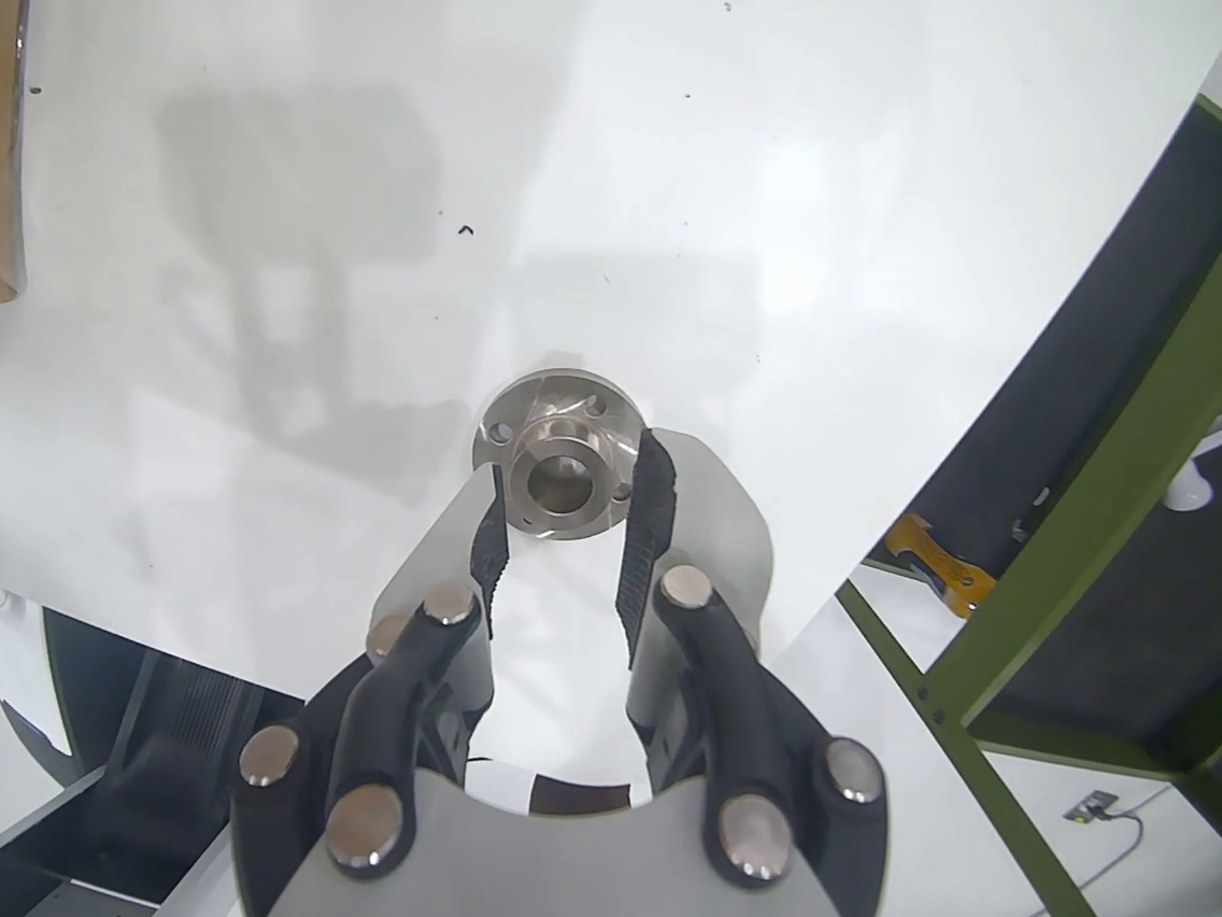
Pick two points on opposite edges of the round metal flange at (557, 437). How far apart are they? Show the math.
True size ≈ 5.0 cm
Edges: (540, 536), (569, 369)
Size in the image = √((569 − 540)² + (536 − 369)²) = 169 px
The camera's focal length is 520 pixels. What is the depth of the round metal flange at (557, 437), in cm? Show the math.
Distance from the camera = focal length × true size ÷ size in the image = 520 × 5.0 ÷ 169 = 15.4 cm
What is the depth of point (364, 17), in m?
0.120
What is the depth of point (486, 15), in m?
0.118
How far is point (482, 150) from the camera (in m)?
0.132
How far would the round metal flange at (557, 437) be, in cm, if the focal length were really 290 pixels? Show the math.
Distance from the camera = focal length × true size ÷ size in the image = 290 × 5.0 ÷ 169 = 8.6 cm
